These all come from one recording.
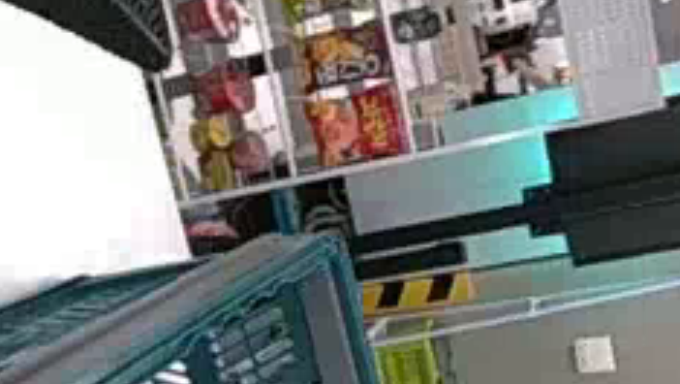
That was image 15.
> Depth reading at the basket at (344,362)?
~49 cm
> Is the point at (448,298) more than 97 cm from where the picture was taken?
yes
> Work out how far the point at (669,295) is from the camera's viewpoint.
~195 cm
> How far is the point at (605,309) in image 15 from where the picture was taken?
~202 cm
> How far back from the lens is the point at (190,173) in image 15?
~171 cm
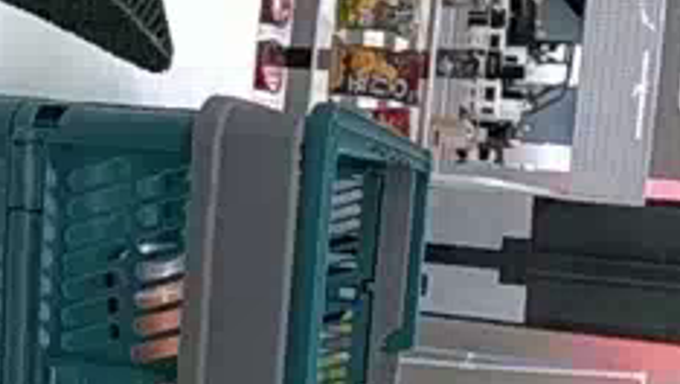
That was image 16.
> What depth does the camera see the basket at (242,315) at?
~27 cm
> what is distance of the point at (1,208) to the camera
~30 cm
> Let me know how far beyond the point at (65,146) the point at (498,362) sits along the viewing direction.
~184 cm
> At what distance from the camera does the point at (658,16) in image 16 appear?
~151 cm
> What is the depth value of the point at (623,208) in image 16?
~148 cm
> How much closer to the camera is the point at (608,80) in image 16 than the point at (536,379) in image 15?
59 cm
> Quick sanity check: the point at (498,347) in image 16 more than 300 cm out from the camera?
no
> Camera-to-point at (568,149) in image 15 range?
~138 cm
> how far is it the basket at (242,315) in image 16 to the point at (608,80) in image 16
~149 cm
